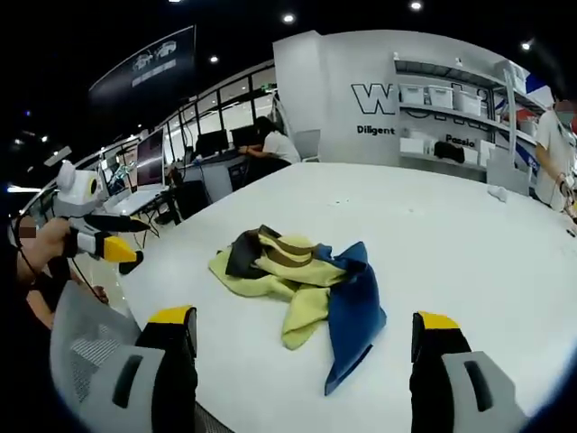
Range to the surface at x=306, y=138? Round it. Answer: Approximately 218 centimetres
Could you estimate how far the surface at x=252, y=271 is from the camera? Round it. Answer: Approximately 32 centimetres
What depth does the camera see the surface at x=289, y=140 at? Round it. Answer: Approximately 213 centimetres
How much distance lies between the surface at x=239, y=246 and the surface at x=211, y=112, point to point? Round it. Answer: Approximately 480 centimetres
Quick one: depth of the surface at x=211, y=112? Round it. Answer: Approximately 366 centimetres
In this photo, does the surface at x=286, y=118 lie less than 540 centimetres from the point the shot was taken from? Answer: Yes
